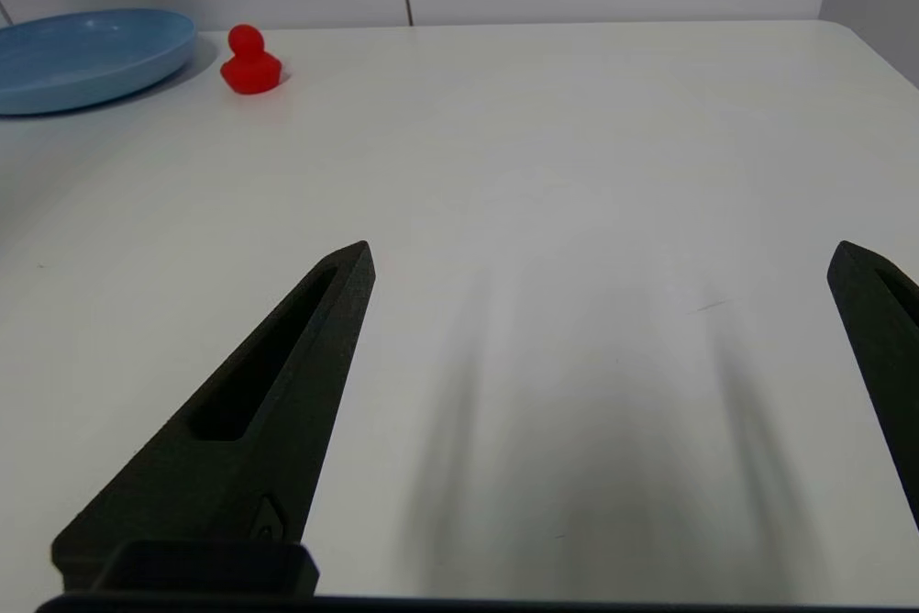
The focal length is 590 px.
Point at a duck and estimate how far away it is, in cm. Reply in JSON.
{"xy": [251, 63], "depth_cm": 44.4}
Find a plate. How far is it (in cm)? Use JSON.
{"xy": [66, 58], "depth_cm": 50.5}
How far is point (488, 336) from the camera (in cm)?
25.9
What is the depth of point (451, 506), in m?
0.20
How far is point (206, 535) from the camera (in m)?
0.07
